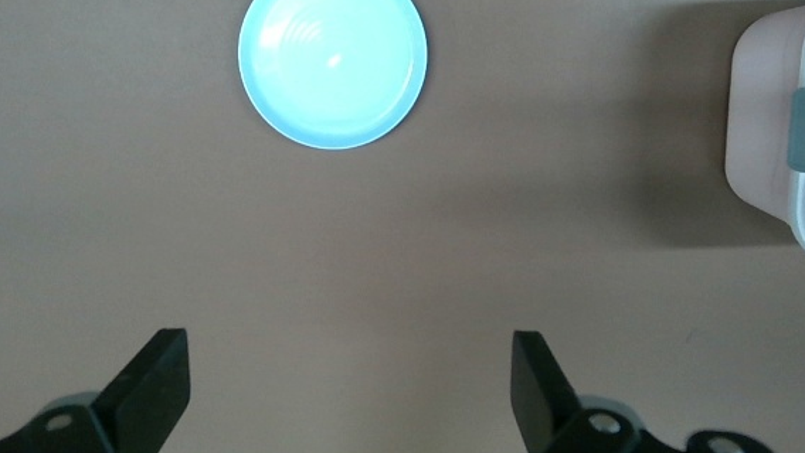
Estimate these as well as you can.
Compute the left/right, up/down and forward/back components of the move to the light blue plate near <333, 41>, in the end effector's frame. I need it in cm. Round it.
You'd move 4 cm to the left, 14 cm up and 40 cm forward.
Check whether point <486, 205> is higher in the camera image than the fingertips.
Yes.
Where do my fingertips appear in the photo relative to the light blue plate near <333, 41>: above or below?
The fingertips appear below the light blue plate near <333, 41> in the photo.
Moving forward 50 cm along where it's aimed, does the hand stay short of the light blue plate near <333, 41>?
No.
